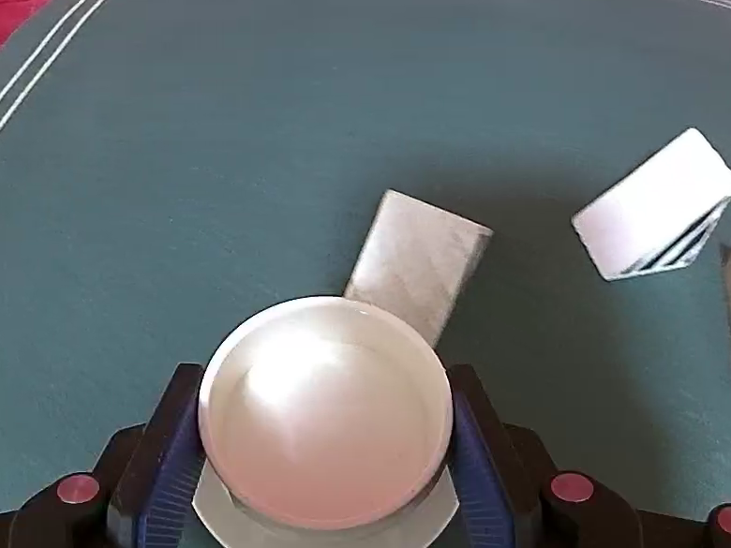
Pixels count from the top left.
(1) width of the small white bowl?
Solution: About 4.5 cm across.
